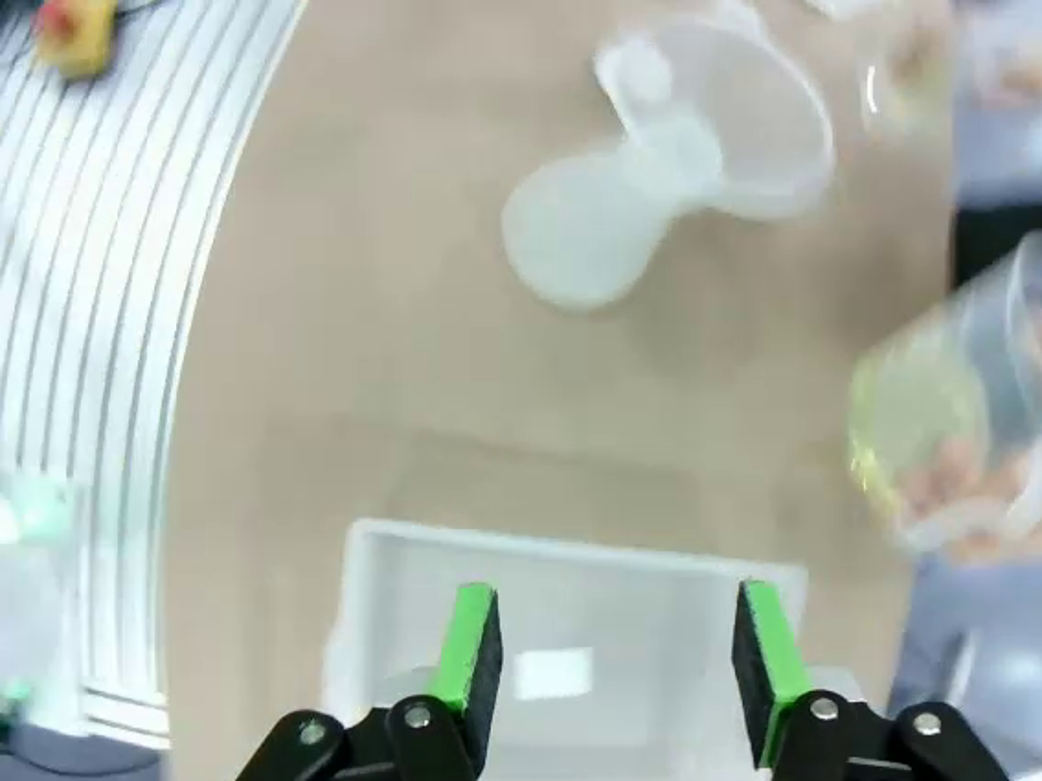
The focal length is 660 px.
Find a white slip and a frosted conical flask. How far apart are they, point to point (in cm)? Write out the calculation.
White slip: at (552, 673), depth ≈ 45.0 cm
Frosted conical flask: at (588, 232), depth ≈ 44.4 cm
Gap in the image plane ≈ 30.9 cm
Depth gap = 45.0 - 44.4 = 0.6 cm
Distance = sqrt(gap in the image plane^2 + depth gap^2) = sqrt(30.9^2 + 0.6^2) = 30.9 cm
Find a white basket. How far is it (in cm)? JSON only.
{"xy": [588, 544], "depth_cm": 45.6}
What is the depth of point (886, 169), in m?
0.53
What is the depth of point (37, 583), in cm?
40.9
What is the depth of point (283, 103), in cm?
37.2
